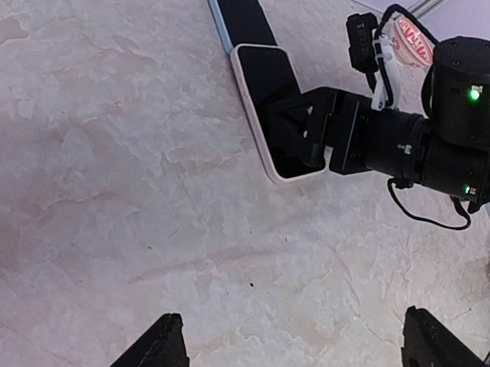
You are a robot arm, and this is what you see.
How big is the sideways gap from the hand to the phone seen at (238, 13), and which way in centimetres? Tell me briefly.
Answer:
Approximately 5.9cm left.
Determine the axial distance between the fingertips and the phone seen at (238, 13). Report lengths in centimetres. Tell me briefly.
Answer:
Roughly 36.5cm ahead of the tips.
